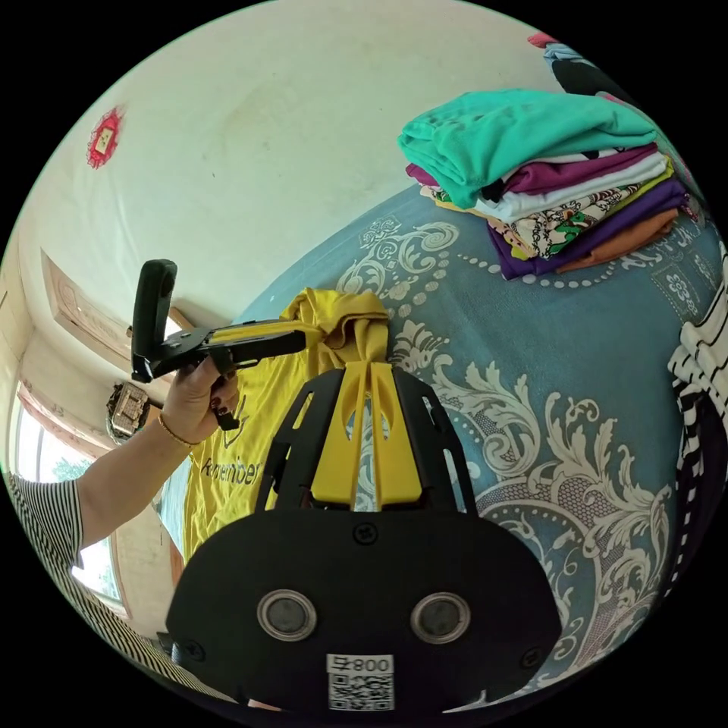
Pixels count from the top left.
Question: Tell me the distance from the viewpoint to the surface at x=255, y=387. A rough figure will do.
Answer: 47 cm

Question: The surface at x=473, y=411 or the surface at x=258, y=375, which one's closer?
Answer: the surface at x=473, y=411

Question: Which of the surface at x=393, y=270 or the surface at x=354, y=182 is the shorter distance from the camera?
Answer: the surface at x=393, y=270

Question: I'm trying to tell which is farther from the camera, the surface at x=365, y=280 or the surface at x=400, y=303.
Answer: the surface at x=365, y=280

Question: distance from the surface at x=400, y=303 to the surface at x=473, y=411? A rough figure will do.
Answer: 19 cm

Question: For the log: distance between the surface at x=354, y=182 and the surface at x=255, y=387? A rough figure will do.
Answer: 67 cm

